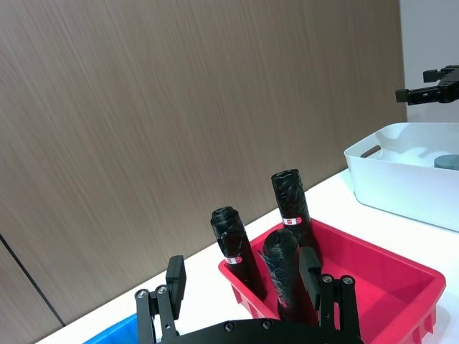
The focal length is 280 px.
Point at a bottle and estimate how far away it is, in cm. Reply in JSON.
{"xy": [226, 225], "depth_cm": 38.3}
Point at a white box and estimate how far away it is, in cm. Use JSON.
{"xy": [397, 180], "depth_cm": 48.2}
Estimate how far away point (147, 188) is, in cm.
53.7
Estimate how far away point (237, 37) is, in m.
0.560
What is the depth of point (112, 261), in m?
0.532
